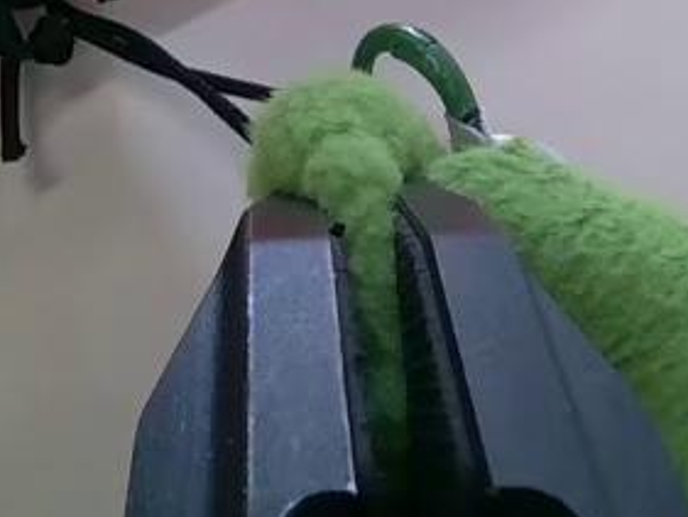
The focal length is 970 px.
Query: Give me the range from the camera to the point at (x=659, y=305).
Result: 9.1 centimeters
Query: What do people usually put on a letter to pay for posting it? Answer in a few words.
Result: A postage stamp
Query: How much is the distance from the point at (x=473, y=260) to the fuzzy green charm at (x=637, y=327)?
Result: 1.9 centimeters
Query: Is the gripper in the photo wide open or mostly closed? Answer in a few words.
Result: Mostly closed
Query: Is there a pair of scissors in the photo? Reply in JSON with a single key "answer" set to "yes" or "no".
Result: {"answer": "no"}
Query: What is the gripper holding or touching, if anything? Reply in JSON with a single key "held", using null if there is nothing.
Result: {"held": "fuzzy green item"}
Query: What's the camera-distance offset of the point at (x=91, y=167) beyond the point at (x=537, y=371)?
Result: 7.7 centimeters
